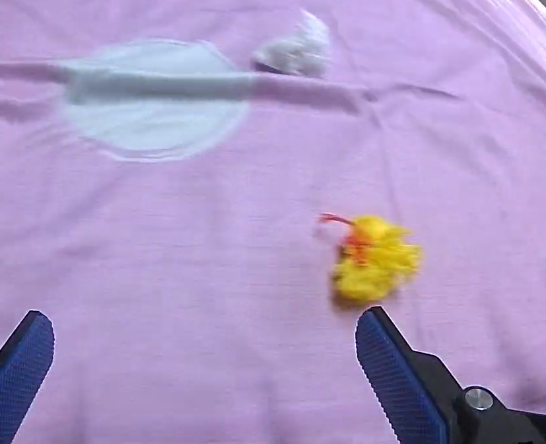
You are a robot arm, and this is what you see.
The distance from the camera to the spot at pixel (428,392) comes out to 3.1 in.
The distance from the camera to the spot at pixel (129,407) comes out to 7.4 in.
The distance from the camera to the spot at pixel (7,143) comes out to 9.5 in.
